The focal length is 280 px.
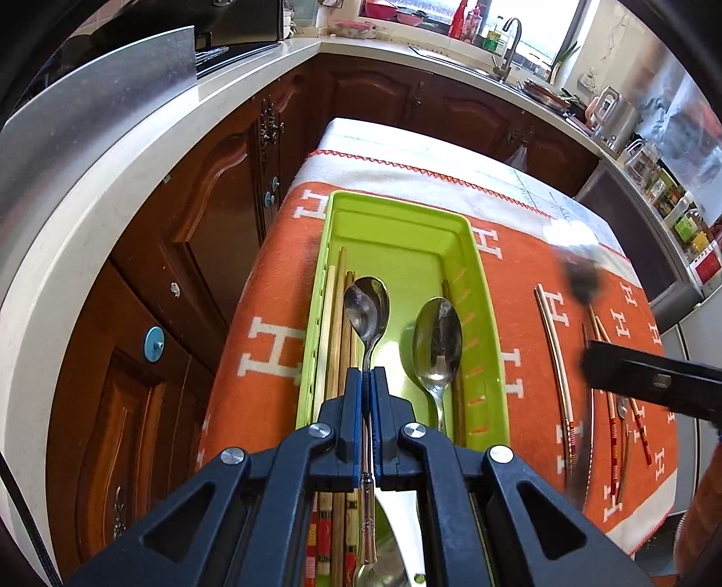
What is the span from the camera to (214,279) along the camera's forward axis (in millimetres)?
372

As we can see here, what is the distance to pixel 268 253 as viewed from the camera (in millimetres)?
218

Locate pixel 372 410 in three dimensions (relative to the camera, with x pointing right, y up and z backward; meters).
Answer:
(0.005, -0.036, -0.092)

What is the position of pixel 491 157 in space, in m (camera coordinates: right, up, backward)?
(0.475, 0.538, -0.813)

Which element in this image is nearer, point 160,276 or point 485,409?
point 485,409

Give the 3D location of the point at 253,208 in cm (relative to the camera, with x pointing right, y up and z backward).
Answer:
(-20.6, 19.1, -48.7)

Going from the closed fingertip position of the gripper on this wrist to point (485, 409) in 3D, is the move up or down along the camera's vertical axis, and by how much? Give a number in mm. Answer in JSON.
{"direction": "down", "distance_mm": 29}

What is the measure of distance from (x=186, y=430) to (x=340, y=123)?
0.52 m

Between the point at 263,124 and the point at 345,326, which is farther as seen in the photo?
the point at 263,124

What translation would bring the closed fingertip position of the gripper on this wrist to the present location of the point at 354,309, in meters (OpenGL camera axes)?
(-0.002, 0.033, -0.005)

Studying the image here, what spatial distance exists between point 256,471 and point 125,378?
8.70 inches

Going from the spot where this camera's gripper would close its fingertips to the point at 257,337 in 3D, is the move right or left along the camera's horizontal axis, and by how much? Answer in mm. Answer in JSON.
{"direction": "left", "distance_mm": 69}

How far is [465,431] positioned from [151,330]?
0.29 m

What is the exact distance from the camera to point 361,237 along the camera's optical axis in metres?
0.23

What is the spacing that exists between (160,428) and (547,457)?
386 mm

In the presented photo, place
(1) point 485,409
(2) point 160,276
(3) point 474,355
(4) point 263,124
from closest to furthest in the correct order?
1. (1) point 485,409
2. (3) point 474,355
3. (2) point 160,276
4. (4) point 263,124

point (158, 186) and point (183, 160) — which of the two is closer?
point (158, 186)

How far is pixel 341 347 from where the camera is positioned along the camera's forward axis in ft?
0.61

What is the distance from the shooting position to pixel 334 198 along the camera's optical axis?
0.20 meters

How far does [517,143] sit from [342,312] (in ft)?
3.22

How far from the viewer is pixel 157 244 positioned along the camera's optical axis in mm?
210

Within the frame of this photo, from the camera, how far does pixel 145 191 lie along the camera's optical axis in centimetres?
15.0

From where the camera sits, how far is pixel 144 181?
144 mm

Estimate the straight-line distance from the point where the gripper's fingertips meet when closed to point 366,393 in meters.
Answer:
0.02

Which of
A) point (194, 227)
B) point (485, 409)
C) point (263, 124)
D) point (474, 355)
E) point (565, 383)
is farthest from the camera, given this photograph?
point (263, 124)

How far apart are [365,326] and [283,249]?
12.4cm

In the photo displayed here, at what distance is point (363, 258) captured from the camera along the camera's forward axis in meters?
0.23
